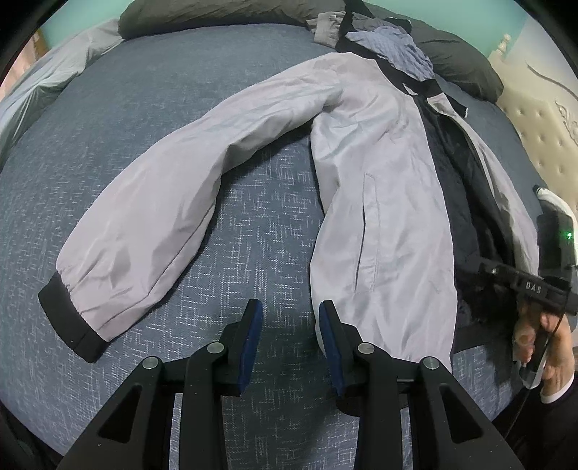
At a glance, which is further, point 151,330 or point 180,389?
point 151,330

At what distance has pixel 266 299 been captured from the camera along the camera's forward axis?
0.185 metres

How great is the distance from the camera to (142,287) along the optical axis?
147mm

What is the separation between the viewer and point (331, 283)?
0.185 meters

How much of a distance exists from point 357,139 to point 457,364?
297mm

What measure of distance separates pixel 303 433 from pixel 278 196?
0.230 metres

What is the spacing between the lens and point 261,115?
20.8 centimetres

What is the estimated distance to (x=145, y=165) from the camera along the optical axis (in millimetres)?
179

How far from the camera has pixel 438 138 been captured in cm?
34.7

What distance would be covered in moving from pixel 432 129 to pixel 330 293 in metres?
0.426

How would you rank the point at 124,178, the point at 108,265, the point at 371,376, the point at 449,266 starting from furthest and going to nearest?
1. the point at 449,266
2. the point at 124,178
3. the point at 108,265
4. the point at 371,376

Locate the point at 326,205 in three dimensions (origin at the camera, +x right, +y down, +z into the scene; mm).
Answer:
(35, -41, 222)

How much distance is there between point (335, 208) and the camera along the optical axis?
206 millimetres

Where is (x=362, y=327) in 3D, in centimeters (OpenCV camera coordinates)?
(5.6, 6.5, 16.5)

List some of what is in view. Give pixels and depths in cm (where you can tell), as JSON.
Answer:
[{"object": "bed", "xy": [151, 94], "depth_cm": 26.8}, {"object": "cream tufted headboard", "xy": [534, 122]}]

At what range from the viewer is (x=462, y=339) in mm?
199

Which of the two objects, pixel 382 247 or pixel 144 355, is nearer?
pixel 144 355

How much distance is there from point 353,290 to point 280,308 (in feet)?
0.209
